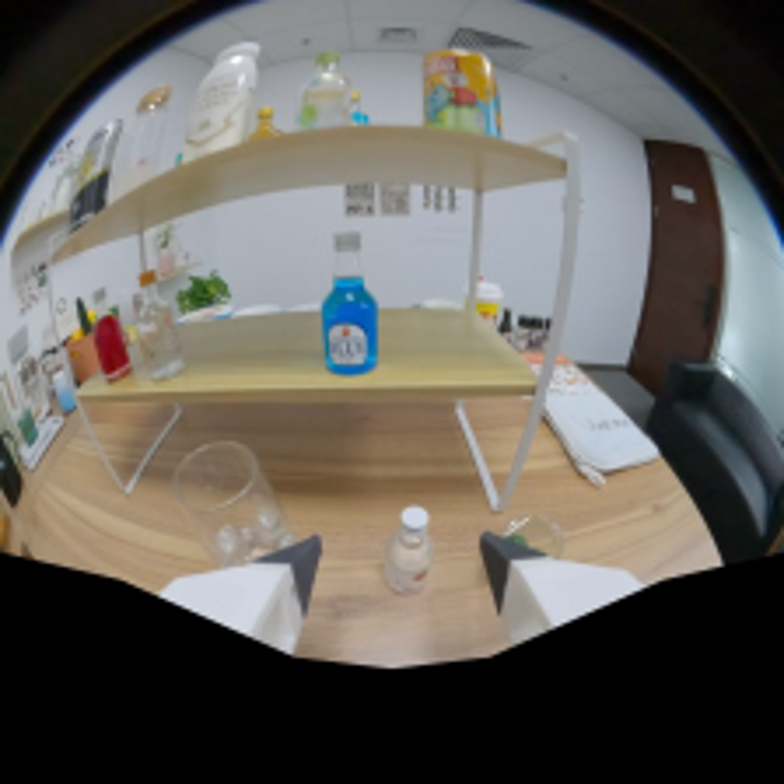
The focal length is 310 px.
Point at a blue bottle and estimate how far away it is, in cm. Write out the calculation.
Location: (348, 313)
Edges: (323, 302), (372, 302)
Apparent size = 372 - 323 = 49 px
Real size ~ 3.4 cm
Distance from the camera = focal length * real size / apparent size = 310 * 3.4 / 49 = 21.5 cm
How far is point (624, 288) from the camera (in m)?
1.92
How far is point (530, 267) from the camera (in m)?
1.87
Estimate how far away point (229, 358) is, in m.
0.25
